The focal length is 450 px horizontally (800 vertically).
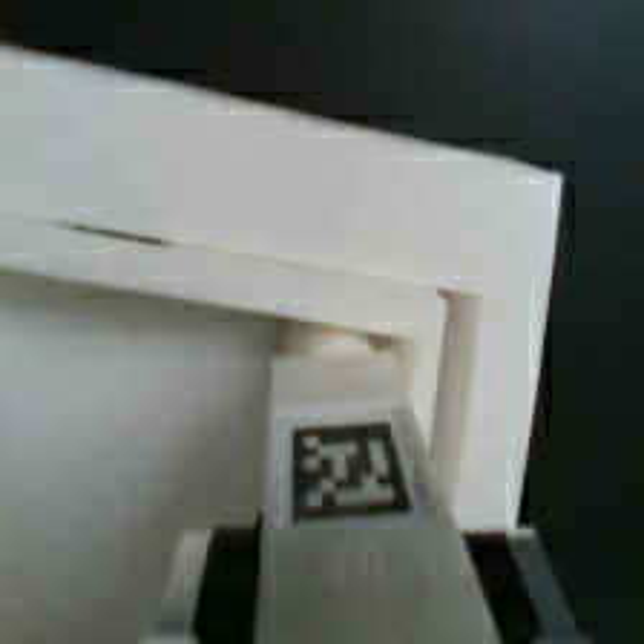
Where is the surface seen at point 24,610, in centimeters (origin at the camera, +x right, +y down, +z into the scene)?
(-9.5, 5.2, 14.2)

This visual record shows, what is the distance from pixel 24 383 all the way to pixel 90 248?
0.05 meters

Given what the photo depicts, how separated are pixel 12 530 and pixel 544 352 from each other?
174 millimetres

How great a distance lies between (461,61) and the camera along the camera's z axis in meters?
0.14

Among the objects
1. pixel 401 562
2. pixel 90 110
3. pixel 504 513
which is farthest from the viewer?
pixel 504 513

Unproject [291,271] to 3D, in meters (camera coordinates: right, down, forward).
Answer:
(-0.009, -0.006, 0.111)

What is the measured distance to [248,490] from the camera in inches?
5.75

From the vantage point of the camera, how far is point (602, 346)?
0.16 metres

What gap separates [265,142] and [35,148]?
0.159ft

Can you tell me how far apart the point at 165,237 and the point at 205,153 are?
0.01 meters

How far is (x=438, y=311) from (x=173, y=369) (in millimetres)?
78

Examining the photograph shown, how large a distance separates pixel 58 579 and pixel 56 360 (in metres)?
0.04

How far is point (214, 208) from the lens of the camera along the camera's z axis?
0.10 m

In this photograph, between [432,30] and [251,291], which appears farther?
[432,30]

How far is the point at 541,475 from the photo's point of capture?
165 millimetres

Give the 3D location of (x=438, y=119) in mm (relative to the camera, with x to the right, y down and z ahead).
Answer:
(34, -34, 139)

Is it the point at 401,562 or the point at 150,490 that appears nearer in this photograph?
the point at 401,562

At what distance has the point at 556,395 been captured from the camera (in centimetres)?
16.1

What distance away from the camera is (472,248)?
116 mm

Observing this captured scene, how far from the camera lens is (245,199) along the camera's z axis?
106 millimetres

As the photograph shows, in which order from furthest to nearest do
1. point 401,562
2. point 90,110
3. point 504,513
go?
point 504,513 → point 90,110 → point 401,562

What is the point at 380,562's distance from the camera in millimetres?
65

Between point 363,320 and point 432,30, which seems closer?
point 363,320
